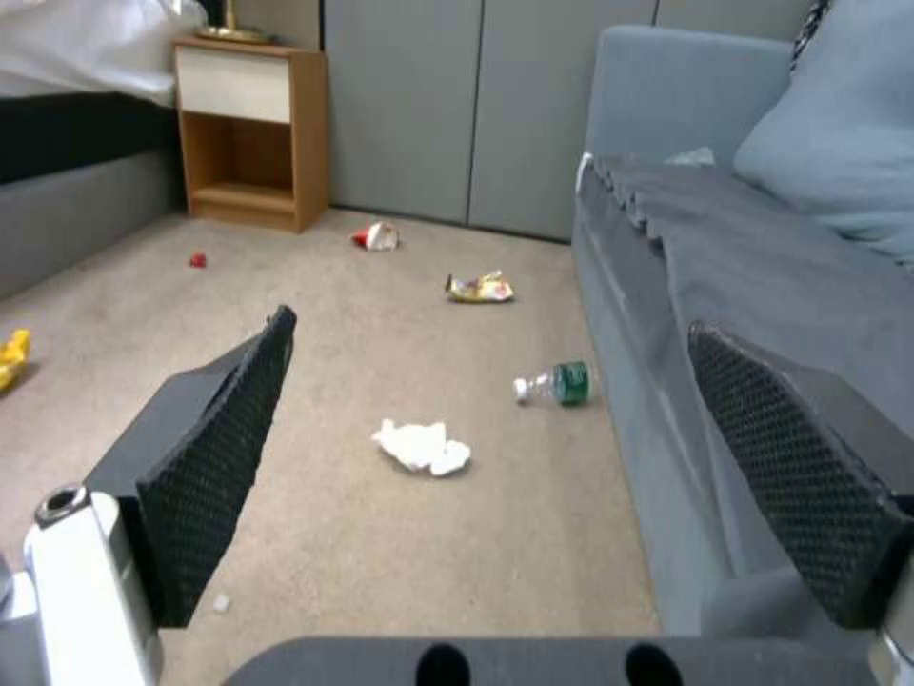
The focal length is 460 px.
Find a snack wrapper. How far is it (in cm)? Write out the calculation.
Location: (479, 287)
Endpoints: (445, 291), (510, 286)
Size in pixels = sqrt((510 - 445)**2 + (291 - 286)**2) = 65 px
Actual size ~ 18.3 cm
Depth = focal length * actual size / size in pixels = 460 * 18.3 / 65 = 129.5 cm
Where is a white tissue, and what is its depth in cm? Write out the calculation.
Location: (422, 447)
Endpoints: (378, 446), (471, 451)
Size in pixels = sqrt((471 - 378)**2 + (451 - 446)**2) = 93 px
Actual size ~ 14.8 cm
Depth = focal length * actual size / size in pixels = 460 * 14.8 / 93 = 73.2 cm
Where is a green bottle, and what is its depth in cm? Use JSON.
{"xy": [556, 382], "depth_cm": 89.1}
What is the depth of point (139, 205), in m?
1.403
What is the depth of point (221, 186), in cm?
163.8
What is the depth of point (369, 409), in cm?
83.2
